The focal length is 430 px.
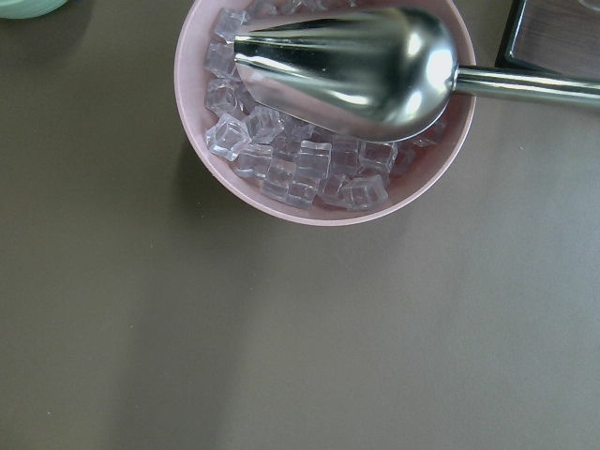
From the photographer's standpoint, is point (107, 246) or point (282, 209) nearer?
point (282, 209)

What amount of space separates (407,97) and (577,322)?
26.5cm

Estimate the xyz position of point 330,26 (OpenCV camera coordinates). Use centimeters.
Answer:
(1.9, -12.6, 27.7)

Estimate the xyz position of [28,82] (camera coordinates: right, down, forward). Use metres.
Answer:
(-0.237, -0.122, 0.375)

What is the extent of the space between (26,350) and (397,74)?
14.17 inches

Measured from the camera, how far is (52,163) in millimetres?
371

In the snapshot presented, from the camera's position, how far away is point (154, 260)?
36.8 cm

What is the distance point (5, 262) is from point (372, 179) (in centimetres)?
31.1

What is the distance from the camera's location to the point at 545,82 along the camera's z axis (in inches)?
10.38

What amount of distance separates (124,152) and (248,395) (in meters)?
0.233

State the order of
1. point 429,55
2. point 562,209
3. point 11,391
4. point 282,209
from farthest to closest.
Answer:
point 562,209, point 11,391, point 282,209, point 429,55

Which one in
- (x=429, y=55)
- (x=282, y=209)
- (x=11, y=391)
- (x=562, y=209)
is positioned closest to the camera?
(x=429, y=55)

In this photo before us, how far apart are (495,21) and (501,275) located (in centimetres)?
23.3

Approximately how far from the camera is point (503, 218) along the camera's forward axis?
38.5cm

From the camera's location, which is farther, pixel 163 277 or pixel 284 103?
pixel 163 277

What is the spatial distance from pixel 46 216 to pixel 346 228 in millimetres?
256

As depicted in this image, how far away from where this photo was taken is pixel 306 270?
0.373 m

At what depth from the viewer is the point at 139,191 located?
372mm

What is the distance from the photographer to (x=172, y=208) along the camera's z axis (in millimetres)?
372

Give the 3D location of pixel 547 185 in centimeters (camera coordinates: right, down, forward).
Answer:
(22.1, -3.5, 38.9)

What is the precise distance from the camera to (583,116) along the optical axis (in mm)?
396

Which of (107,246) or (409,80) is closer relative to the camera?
(409,80)

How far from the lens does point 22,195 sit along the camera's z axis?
367 millimetres
